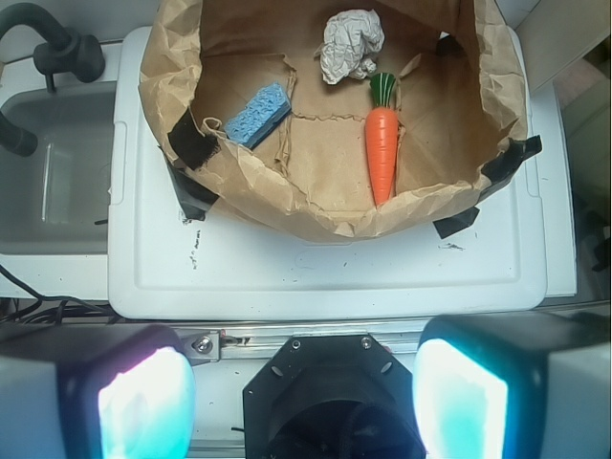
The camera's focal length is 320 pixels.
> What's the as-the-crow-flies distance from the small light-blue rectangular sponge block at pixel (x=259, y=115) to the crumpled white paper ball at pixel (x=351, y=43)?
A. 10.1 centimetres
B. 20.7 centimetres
A.
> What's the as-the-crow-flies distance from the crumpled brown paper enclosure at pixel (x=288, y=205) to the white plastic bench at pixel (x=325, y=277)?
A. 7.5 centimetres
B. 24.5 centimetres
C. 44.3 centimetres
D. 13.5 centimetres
D.
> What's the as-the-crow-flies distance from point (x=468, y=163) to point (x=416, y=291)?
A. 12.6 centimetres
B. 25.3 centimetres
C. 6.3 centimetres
A.
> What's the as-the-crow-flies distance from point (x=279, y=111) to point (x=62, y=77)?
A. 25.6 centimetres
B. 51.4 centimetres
A.
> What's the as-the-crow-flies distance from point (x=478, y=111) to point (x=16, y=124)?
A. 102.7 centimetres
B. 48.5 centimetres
B.
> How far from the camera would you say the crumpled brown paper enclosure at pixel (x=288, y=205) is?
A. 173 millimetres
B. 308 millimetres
A.
